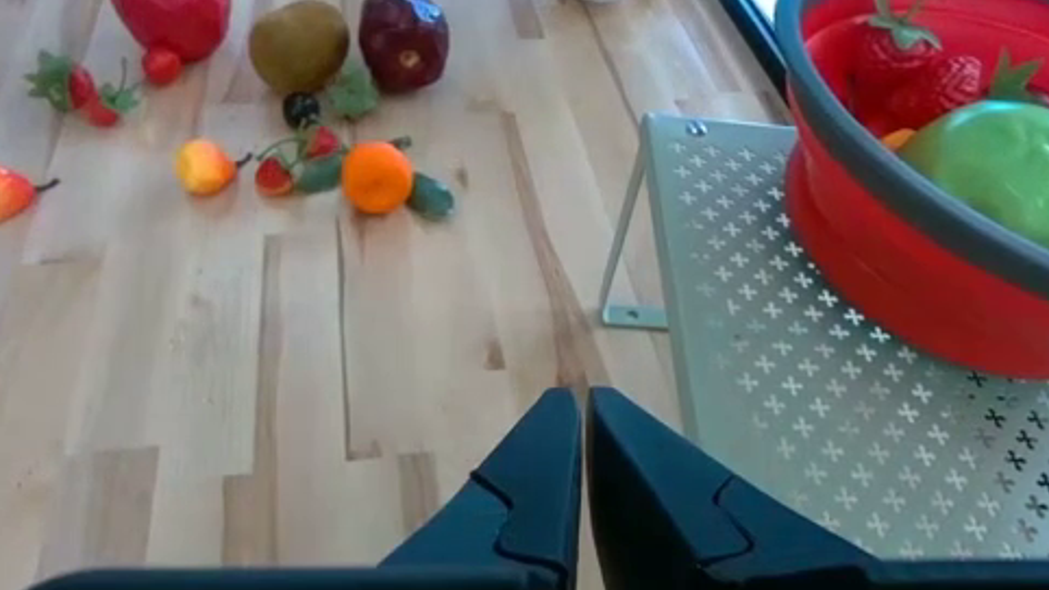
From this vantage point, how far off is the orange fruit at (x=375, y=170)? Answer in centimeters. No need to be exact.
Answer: Around 43 cm.
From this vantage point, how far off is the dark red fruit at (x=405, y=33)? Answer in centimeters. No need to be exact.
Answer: Around 49 cm.
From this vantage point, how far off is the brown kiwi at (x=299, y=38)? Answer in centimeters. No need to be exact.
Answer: Around 48 cm.
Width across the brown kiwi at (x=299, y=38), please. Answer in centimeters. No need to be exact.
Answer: Something like 7 cm.
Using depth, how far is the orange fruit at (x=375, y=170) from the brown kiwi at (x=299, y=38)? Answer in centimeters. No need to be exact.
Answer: roughly 13 cm
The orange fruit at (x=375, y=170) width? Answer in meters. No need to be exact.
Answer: Best guess: 0.04 m.
